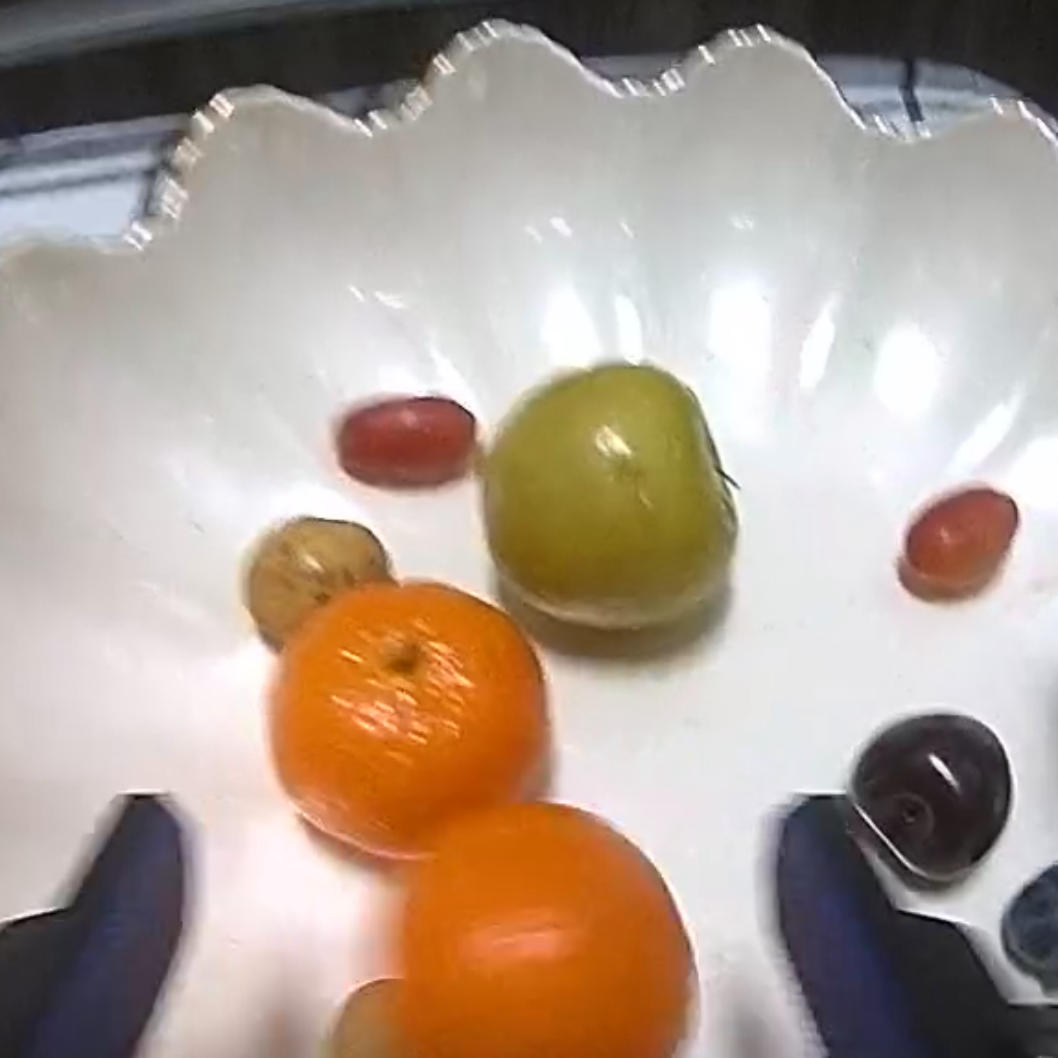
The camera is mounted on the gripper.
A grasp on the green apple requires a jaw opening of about 1.7in.
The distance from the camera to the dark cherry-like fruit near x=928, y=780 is 6.7in.
